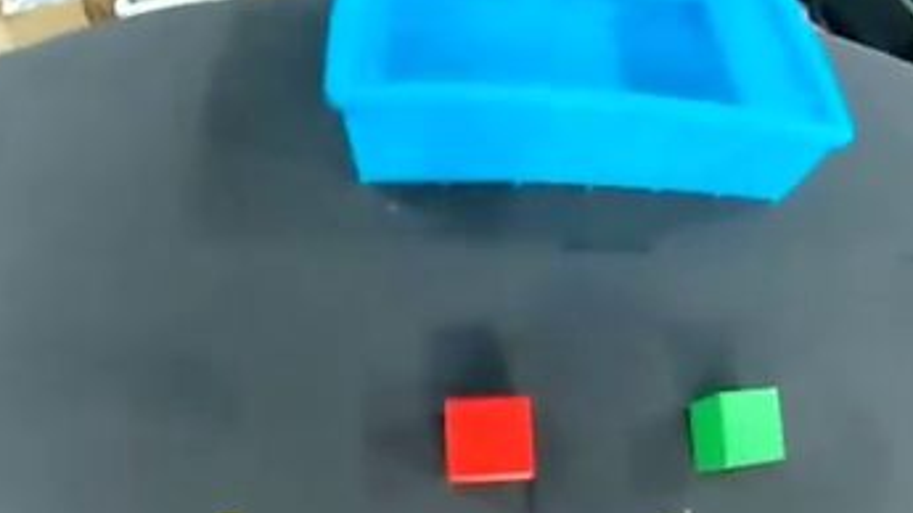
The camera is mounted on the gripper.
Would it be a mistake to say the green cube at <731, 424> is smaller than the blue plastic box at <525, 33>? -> No.
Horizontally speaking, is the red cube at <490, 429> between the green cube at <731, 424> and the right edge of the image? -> No.
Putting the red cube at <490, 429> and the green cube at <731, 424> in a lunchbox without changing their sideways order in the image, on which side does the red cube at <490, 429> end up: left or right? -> Left.
